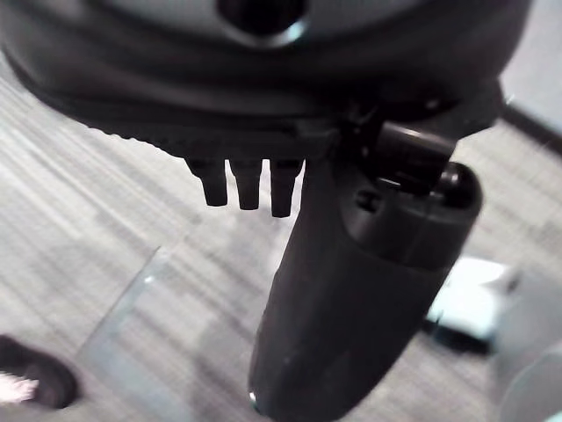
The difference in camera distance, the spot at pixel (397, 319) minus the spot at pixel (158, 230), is -50.3 cm.
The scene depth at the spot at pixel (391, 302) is 6.4 cm.
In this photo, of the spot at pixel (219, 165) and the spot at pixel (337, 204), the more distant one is the spot at pixel (219, 165).
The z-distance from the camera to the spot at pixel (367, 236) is 5.7 cm.
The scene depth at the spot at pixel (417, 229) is 5.4 cm.
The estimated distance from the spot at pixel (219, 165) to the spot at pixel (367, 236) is 8.6 cm.
